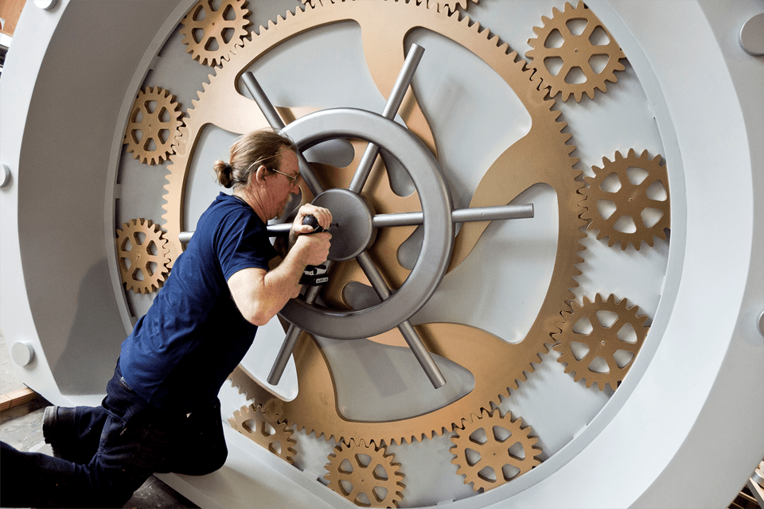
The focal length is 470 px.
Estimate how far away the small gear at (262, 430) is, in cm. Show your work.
Endpoints: (233, 412), (297, 452)
Real size ≈ 21.7 cm
Size in pixels = √((297 − 233)² + (452 − 412)²) = 75 px
Depth = focal length × real size / size in pixels = 470 × 21.7 / 75 = 136.0 cm
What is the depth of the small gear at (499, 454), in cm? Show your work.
Endpoints: (451, 463), (530, 426)
Real size ≈ 20.3 cm
Size in pixels = √((530 − 451)² + (463 − 426)²) = 87 px
Depth = focal length × real size / size in pixels = 470 × 20.3 / 87 = 109.7 cm
